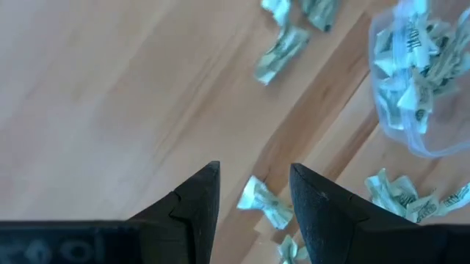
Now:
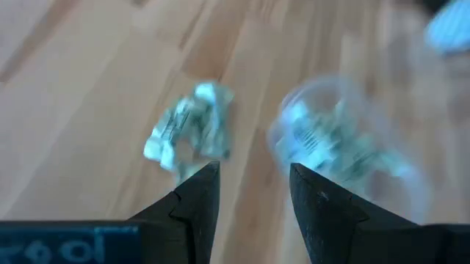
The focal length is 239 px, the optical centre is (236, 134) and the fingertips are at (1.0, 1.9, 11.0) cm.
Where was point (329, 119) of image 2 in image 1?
[445, 27]
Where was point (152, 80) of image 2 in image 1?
out of view
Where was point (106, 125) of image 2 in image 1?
out of view
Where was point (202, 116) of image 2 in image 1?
out of view
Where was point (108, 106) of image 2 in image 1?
out of view
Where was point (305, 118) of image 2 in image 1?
[422, 15]
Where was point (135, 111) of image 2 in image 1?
out of view
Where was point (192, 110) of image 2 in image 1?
out of view
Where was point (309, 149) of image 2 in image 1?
[411, 47]
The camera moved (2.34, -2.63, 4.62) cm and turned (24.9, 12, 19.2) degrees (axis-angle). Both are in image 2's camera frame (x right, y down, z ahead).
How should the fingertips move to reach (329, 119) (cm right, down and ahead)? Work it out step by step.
Match in image 1: (445, 27)
Lens distortion: small, but the parallax is too slight for a reliable depth
Depth by eye ~ 23.8 cm
Right of the camera = (x - centre x) * depth / focal length = (329 - 236) * 23.8 / 239 = 9.3 cm
Down from the camera = (y - centre y) * depth / focal length = (119 - 134) * 23.8 / 239 = -1.5 cm
Offset = (right, down, depth) - fingertips = (9.3, -1.5, 23.8) - (1.0, 1.9, 11.0) = (8.3, -3.4, 12.8) cm
Would the fingertips close on that exact spot? no
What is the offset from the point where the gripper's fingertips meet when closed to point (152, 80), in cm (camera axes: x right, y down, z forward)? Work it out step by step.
Match in image 1: out of view, so can't triangulate
Depth by eye ~ 19.6 cm
Right of the camera = (x - centre x) * depth / focal length = (152 - 236) * 19.6 / 239 = -6.9 cm
Down from the camera = (y - centre y) * depth / focal length = (80 - 134) * 19.6 / 239 = -4.4 cm
Offset = (right, down, depth) - fingertips = (-6.9, -4.4, 19.6) - (1.0, 1.9, 11.0) = (-7.9, -6.3, 8.6) cm
Would the fingertips close on that exact spot? no
